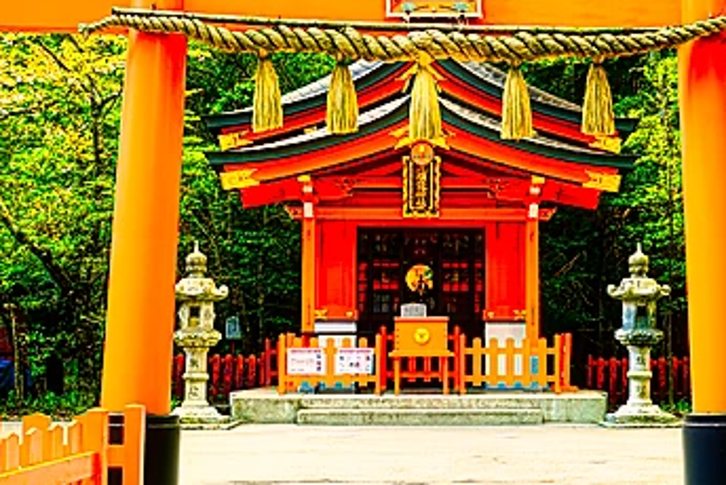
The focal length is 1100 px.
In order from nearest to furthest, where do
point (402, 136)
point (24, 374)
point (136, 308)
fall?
point (136, 308), point (402, 136), point (24, 374)

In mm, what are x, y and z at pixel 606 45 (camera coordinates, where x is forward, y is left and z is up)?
(6139, -1384, 1123)

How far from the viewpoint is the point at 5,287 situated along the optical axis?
19872mm

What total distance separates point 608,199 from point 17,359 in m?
12.0

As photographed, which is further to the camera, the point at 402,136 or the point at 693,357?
the point at 402,136

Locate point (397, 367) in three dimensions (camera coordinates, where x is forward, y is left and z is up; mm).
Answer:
(17412, -560, -1977)

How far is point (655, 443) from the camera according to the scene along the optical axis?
1342 centimetres

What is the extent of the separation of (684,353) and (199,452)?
1332 centimetres

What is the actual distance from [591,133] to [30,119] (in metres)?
15.8

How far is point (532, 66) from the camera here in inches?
1036

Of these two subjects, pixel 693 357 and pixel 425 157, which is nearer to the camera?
pixel 693 357

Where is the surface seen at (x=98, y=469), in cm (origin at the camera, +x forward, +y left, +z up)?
(505, 117, -101)

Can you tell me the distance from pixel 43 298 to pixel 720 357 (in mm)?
16517

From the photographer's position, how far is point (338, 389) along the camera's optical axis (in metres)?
17.5

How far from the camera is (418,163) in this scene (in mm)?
17622

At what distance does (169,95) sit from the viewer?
20.6ft

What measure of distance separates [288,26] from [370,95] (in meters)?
13.7

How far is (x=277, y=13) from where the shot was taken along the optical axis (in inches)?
251

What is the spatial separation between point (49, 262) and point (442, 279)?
6729 millimetres

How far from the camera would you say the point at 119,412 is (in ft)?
18.7

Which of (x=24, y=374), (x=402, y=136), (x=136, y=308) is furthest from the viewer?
(x=24, y=374)

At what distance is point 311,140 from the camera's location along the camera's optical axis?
17397 millimetres
